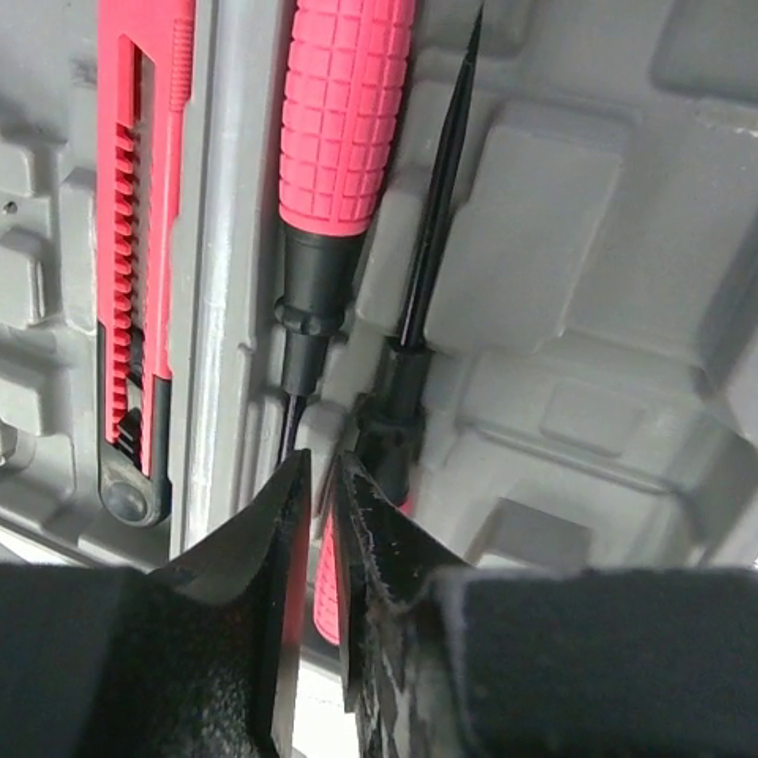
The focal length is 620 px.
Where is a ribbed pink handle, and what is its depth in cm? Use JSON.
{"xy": [348, 43], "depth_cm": 11.0}
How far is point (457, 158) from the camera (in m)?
0.12
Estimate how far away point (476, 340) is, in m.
0.14
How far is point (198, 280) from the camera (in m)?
0.15
